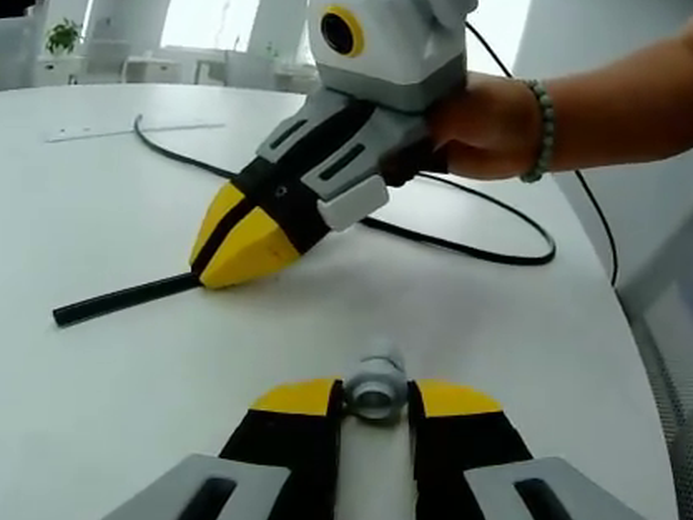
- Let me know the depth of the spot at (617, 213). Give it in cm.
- about 183.8 cm
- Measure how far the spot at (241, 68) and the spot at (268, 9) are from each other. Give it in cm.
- about 189.0 cm
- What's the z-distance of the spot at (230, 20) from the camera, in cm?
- about 286.6 cm
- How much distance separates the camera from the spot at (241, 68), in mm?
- about 1394 mm
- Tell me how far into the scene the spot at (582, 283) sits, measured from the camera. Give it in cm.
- about 28.6 cm
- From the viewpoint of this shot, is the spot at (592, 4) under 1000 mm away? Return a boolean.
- false
